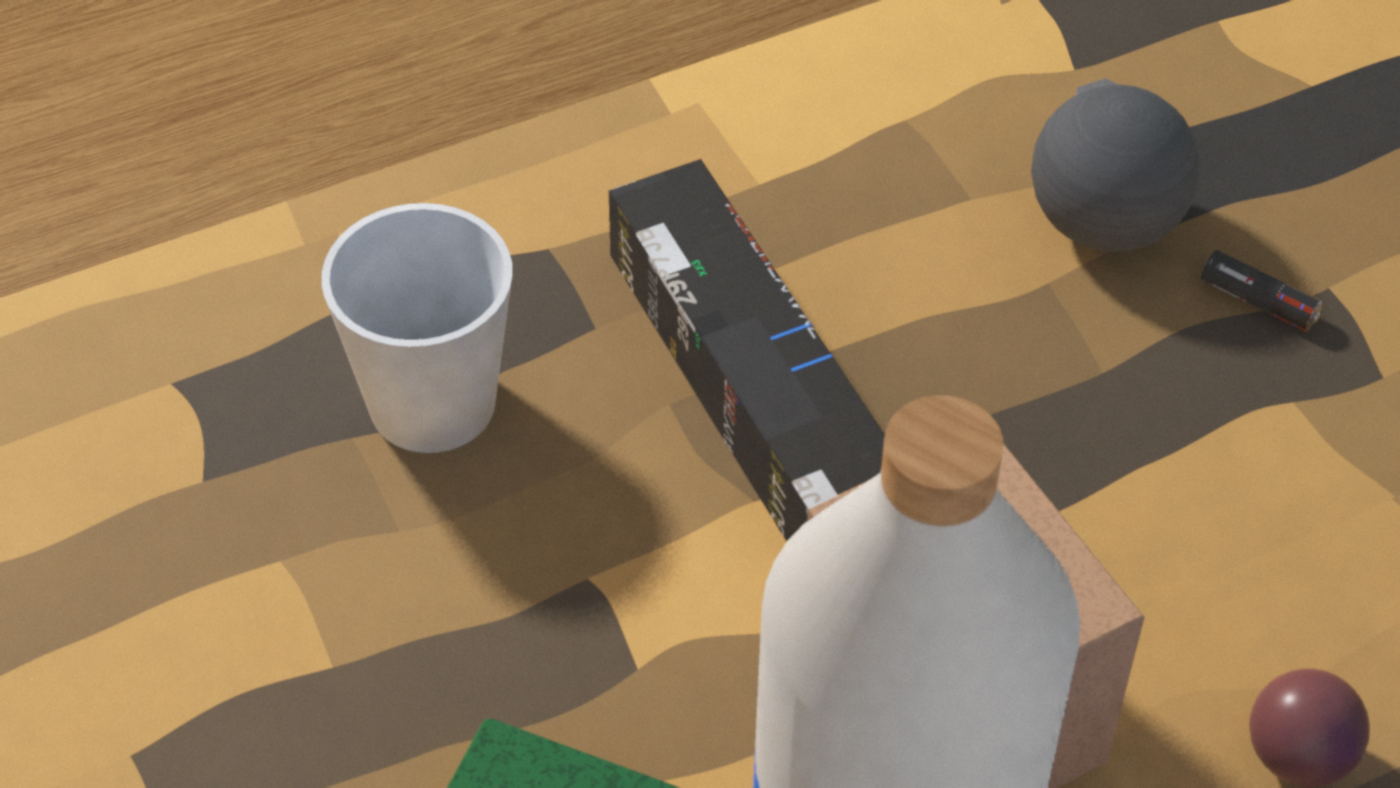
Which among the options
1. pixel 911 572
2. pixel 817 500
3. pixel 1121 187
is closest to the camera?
pixel 911 572

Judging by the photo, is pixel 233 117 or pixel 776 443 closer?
pixel 776 443

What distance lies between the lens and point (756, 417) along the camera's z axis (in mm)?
995

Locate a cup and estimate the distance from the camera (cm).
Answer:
[422, 298], 104.3 cm

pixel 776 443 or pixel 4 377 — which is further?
pixel 4 377

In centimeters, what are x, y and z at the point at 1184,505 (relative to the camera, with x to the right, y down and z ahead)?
(19.3, 4.4, 102.3)

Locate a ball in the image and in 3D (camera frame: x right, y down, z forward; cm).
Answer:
(1309,727), at (21.7, 11.9, 91.4)

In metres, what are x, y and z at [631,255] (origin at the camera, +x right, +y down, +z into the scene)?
(-0.029, -0.058, 1.073)

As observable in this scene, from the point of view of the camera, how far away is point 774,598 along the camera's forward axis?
0.71 metres

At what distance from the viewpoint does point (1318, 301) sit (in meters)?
1.07

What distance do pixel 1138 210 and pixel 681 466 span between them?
21.8cm

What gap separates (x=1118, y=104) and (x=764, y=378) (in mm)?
195

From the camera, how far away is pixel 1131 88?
3.530 ft

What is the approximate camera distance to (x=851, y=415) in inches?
39.23

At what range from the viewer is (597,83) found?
2137 millimetres

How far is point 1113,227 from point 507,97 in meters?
1.12

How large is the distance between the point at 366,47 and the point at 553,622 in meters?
1.25

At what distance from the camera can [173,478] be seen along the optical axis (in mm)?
1028

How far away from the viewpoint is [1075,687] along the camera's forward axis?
0.89 m
